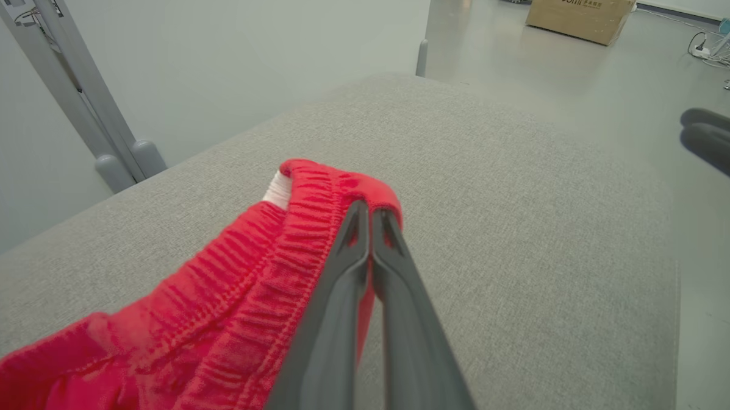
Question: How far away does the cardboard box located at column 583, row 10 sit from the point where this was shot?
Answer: Estimated at 170.0 cm.

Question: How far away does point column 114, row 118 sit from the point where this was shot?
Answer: Estimated at 50.8 cm.

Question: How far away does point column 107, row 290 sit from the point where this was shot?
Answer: Estimated at 20.7 cm.

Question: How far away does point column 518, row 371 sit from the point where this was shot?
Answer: Estimated at 19.3 cm.

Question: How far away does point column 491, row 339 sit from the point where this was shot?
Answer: Estimated at 20.4 cm.

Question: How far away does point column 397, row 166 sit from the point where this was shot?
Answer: Estimated at 32.3 cm.

